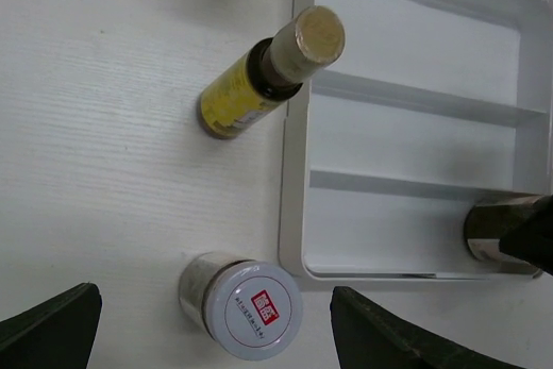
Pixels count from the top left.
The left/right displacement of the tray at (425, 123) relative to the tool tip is 19.4 cm right.
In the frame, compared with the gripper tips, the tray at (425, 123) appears higher.
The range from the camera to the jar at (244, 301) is 25.0 cm.
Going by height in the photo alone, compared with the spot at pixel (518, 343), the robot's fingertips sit higher.
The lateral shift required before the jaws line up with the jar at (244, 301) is 1.5 cm right.
